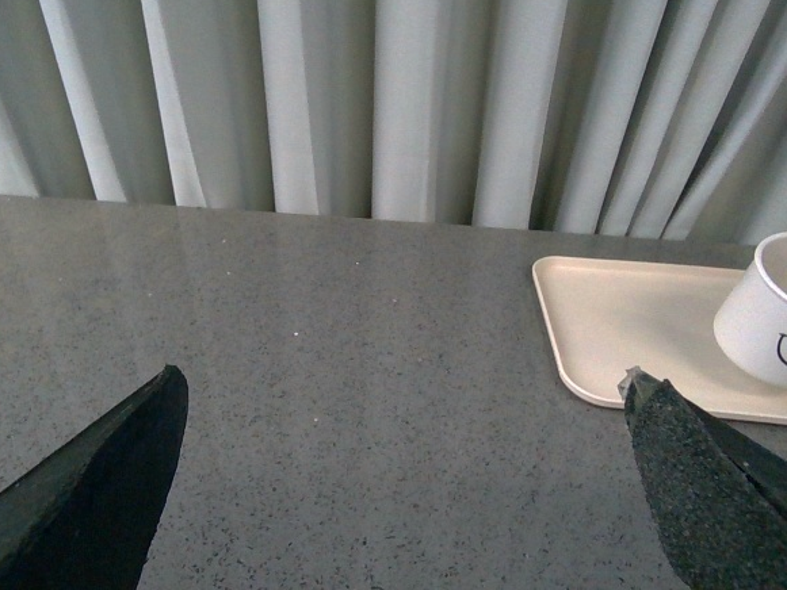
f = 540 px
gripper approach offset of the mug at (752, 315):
248 millimeters
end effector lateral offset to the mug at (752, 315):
286 millimeters to the right
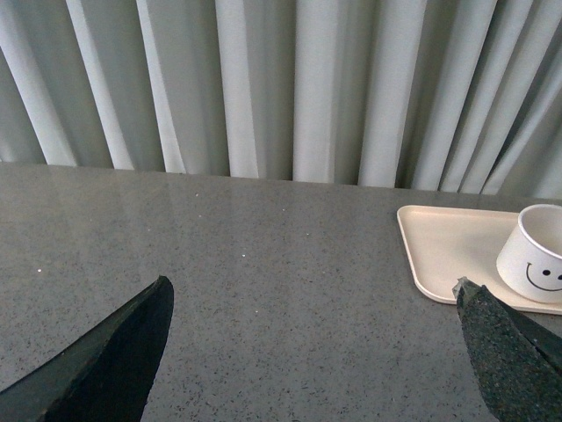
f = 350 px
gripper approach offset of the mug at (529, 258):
254 millimeters
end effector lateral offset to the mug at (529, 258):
288 millimeters to the right
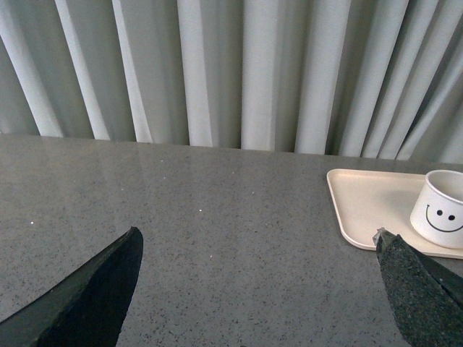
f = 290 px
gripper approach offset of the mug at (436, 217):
253 millimeters
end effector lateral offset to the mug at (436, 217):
290 millimeters to the right
